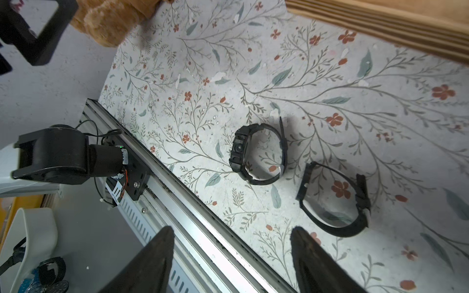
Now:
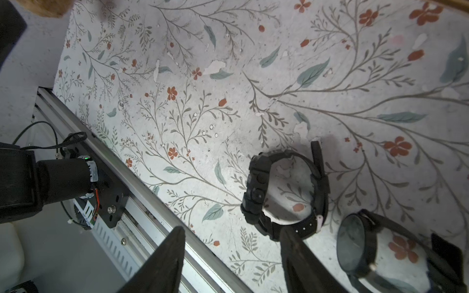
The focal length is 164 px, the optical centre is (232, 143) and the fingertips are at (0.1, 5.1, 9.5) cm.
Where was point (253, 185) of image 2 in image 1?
[235, 142]
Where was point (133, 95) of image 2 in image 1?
[160, 99]
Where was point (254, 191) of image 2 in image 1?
[235, 145]
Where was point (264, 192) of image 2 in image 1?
[242, 145]
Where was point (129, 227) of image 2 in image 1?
[148, 200]
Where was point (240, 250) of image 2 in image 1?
[231, 206]
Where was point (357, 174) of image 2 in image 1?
[310, 140]
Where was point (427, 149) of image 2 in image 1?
[352, 119]
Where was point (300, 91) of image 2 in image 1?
[273, 88]
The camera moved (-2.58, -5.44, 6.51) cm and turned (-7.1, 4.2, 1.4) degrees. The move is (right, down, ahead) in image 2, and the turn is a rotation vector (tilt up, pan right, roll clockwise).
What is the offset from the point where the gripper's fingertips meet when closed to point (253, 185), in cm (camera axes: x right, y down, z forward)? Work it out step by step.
Match in image 1: (235, 142)
Lens distortion: small
With the camera's turn undone = (235, 142) rotated by (7.1, -4.2, -1.4) degrees = (223, 122)
Disparity in y = 122 - 185 = -63 px
Pixels from centre = 122 - 143 = -21 px
Depth = (focal length * move down - pixels from centre * move ahead) / disparity = (164 * (-5.44) - (-21) * 6.51) / (-63) = (-892.16 - (-136.71)) / (-63) = -755.45 / (-63) = 12.0 cm
Right of the camera ~ 1.5 cm
Down from the camera ~ 2.9 cm
Offset = (right, down, depth) - fingertips = (1.5, 2.9, 12.0) - (0.1, 5.1, 9.5) = (1.4, -2.2, 2.5) cm
Between the fingers? no
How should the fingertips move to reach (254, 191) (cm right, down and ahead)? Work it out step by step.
Match in image 1: (235, 145)
Lens distortion: small
With the camera's turn undone = (235, 145) rotated by (7.1, -4.2, -1.4) degrees = (223, 125)
Disparity in y = 125 - 191 = -66 px
Pixels from centre = 125 - 143 = -18 px
Depth = (focal length * move down - pixels from centre * move ahead) / disparity = (164 * (-5.44) - (-18) * 6.51) / (-66) = (-892.16 - (-117.18)) / (-66) = -774.98 / (-66) = 11.7 cm
Right of the camera ~ 1.6 cm
Down from the camera ~ 3.2 cm
Offset = (right, down, depth) - fingertips = (1.6, 3.2, 11.7) - (0.1, 5.1, 9.5) = (1.5, -1.9, 2.2) cm
Between the fingers? no
